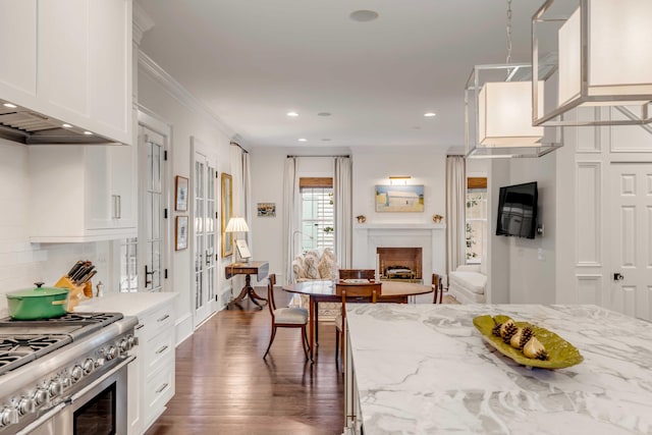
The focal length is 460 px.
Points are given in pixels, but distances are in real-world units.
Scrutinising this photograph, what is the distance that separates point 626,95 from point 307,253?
6.57m

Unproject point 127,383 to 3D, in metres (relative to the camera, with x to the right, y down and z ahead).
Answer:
(-1.05, 0.88, 2.43)

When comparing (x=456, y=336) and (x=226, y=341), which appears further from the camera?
(x=226, y=341)

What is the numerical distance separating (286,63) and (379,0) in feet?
4.59

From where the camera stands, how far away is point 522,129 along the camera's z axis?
209 centimetres

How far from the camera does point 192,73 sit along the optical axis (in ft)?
14.6

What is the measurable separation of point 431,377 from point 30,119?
2.02m

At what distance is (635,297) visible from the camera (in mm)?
4230

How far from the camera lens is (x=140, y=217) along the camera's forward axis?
413 centimetres

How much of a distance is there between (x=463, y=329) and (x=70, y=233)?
6.79 ft

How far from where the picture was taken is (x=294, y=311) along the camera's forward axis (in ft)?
15.1

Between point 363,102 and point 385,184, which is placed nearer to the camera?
point 363,102

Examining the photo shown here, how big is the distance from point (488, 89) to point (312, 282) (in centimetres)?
340

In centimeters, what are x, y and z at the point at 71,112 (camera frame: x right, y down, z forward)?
(-114, -47, 206)

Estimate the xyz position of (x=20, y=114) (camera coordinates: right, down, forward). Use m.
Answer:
(-1.31, -0.44, 1.98)

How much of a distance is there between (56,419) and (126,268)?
220 cm

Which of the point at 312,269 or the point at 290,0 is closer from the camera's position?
the point at 290,0

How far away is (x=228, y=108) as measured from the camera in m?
5.89

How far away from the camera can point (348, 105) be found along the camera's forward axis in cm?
569

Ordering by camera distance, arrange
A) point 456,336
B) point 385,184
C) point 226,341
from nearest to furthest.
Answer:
point 456,336 → point 226,341 → point 385,184

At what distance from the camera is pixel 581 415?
1172mm

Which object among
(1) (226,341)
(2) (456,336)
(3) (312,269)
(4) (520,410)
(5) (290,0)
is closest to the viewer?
(4) (520,410)

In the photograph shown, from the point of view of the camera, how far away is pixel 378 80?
185 inches
